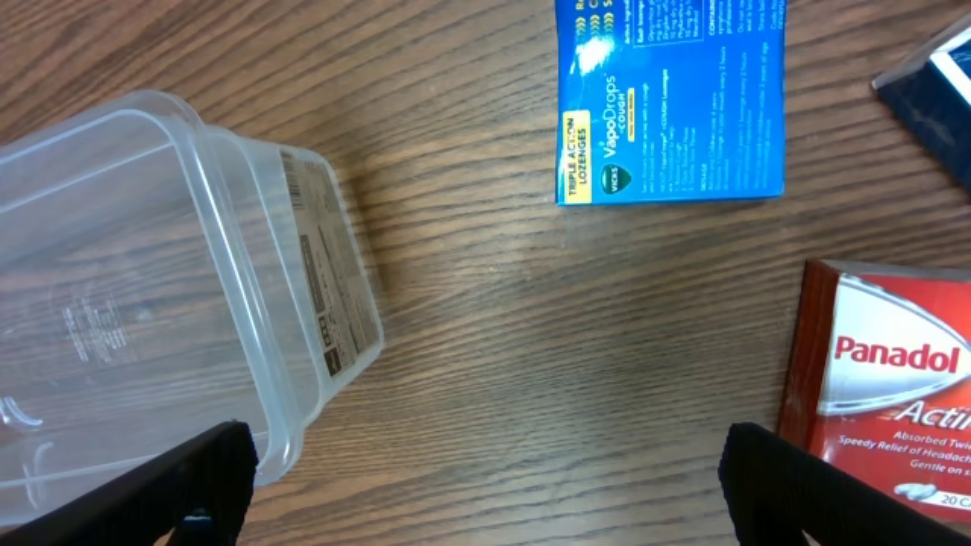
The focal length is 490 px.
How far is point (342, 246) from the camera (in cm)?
22.6
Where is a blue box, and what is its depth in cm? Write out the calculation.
Location: (672, 120)
Edges: (560, 102), (783, 102)
Span in pixels = 783 - 560 = 223 px
Real span ≈ 7.6 cm
Depth = focal length * real span / span in pixels = 490 * 7.6 / 223 = 16.7 cm
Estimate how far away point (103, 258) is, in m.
0.29
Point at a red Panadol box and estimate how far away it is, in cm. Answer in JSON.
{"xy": [874, 416], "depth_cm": 17.6}
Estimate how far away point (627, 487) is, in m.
0.24
